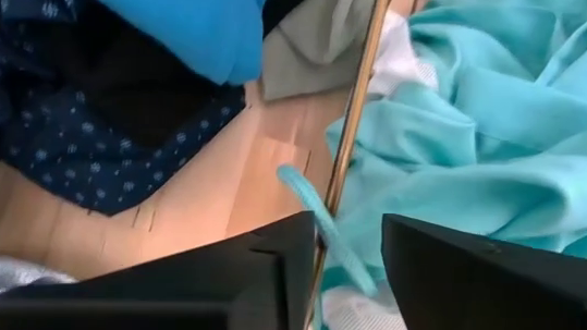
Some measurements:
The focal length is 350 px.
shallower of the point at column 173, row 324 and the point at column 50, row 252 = The point at column 173, row 324.
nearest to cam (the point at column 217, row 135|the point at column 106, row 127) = The point at column 106, row 127.
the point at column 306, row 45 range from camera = 21.7 cm.
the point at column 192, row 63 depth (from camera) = 16.5 cm.
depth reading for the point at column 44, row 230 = 21.4 cm.
